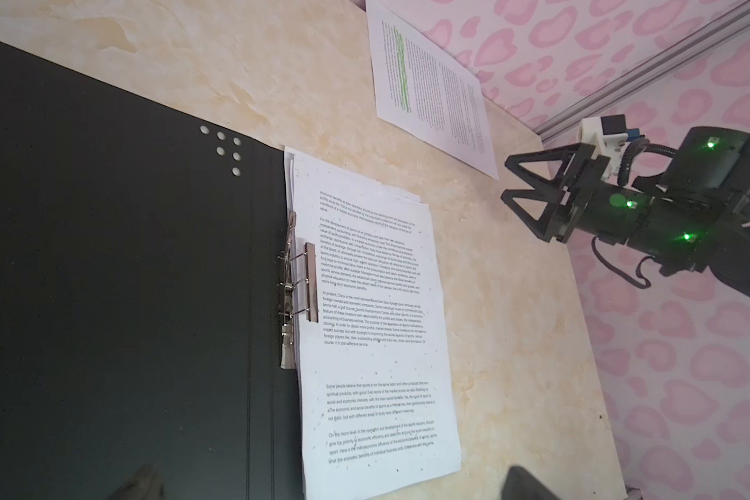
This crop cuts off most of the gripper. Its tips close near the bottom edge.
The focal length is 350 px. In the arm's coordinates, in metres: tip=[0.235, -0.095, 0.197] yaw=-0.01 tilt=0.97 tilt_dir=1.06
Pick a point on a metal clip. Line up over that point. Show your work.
Metal clip: at (297, 290)
Where the gripper would land: (165, 448)
Gap right in the picture ~ 0.089 m
Gap up in the picture ~ 0.117 m
Picture right, in the arm's axes = (cos(yaw), sin(yaw)) = (cos(-0.01), sin(-0.01)) = (1.000, -0.010)
Picture up, in the arm's axes = (-sin(yaw), cos(yaw)) = (0.010, 1.000)
Move = gap right * picture right + gap up * picture up = 0.089 * (1.000, -0.010) + 0.117 * (0.010, 1.000) = (0.090, 0.116) m
Target = tip + move = (0.235, -0.095) + (0.090, 0.116) = (0.325, 0.021) m
Length of the move = sqrt(0.090**2 + 0.116**2) = 0.147 m
Lined up before the move (within 0.02 m)? 0.147 >= 0.02, so no
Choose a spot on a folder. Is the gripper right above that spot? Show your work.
Folder: at (56, 295)
Where the gripper would land: (165, 448)
Gap right in the picture ~ -0.077 m
Gap up in the picture ~ 0.085 m
Picture right, in the arm's axes = (cos(yaw), sin(yaw)) = (cos(-0.01), sin(-0.01)) = (1.000, -0.010)
Picture up, in the arm's axes = (-sin(yaw), cos(yaw)) = (0.010, 1.000)
Move = gap right * picture right + gap up * picture up = -0.077 * (1.000, -0.010) + 0.085 * (0.010, 1.000) = (-0.076, 0.086) m
Target = tip + move = (0.235, -0.095) + (-0.076, 0.086) = (0.159, -0.009) m
Length of the move = sqrt((-0.076)**2 + 0.086**2) = 0.115 m
Lined up (within 0.02 m)? 0.115 >= 0.02, so no
